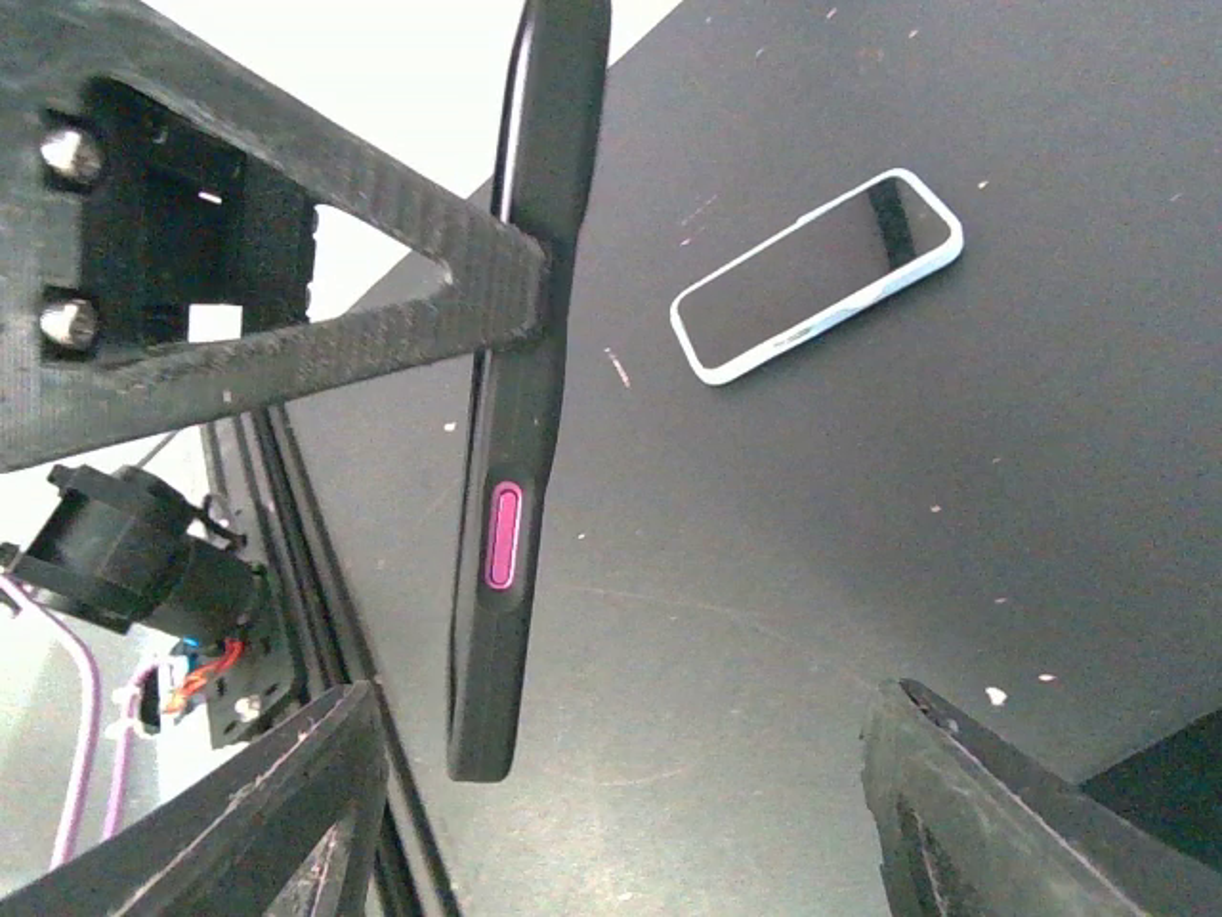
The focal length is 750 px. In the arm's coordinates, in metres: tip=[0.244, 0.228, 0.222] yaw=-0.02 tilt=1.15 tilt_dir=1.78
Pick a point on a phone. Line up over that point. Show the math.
Phone: pixel (884, 234)
Spot straight below the gripper: (916, 902)
Error right in the image ~ 0.056 m, after correcting for the viewing angle (in raw pixels, the point is left of the landing spot)
Error up in the image ~ 0.303 m
Image right, in the arm's axes = (cos(yaw), sin(yaw)) = (cos(-0.02), sin(-0.02)) = (1.000, -0.020)
Image up, in the arm's axes = (-sin(yaw), cos(yaw)) = (0.020, 1.000)
Move = error right * image right + error up * image up = 0.056 * (1.000, -0.020) + 0.303 * (0.020, 1.000) = (0.062, 0.302) m
Target = tip + move = (0.244, 0.228) + (0.062, 0.302) = (0.306, 0.530) m
Distance to move = sqrt(0.062**2 + 0.302**2) = 0.308 m
Lined up already (within 0.02 m)? 0.308 >= 0.02, so no
